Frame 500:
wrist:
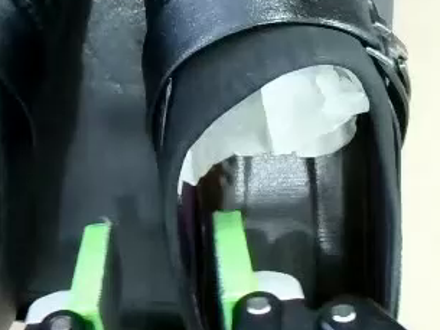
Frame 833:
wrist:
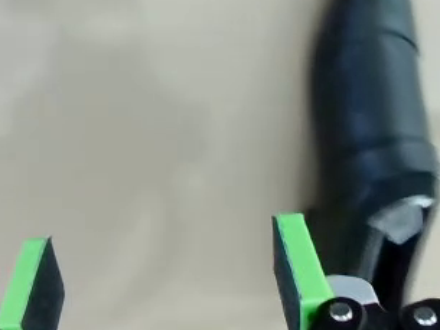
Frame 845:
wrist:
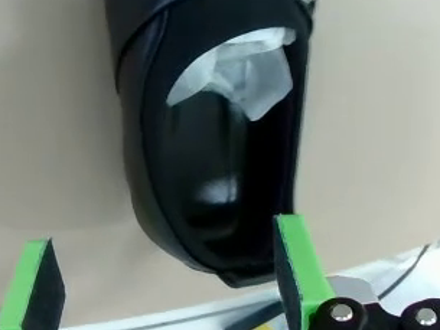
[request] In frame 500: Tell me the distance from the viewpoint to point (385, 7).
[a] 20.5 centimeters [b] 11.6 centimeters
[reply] [a] 20.5 centimeters
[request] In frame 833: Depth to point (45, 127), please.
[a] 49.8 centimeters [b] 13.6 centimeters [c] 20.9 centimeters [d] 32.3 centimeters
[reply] [d] 32.3 centimeters
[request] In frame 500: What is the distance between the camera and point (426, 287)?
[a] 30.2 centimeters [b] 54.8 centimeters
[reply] [a] 30.2 centimeters
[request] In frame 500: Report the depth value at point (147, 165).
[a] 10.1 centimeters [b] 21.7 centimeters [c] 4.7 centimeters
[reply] [b] 21.7 centimeters
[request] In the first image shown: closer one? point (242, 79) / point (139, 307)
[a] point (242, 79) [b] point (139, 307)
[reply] [a] point (242, 79)
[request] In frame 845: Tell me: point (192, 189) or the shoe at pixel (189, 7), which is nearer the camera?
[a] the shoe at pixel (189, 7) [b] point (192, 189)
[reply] [a] the shoe at pixel (189, 7)
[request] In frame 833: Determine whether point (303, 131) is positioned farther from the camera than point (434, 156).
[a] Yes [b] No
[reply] [a] Yes
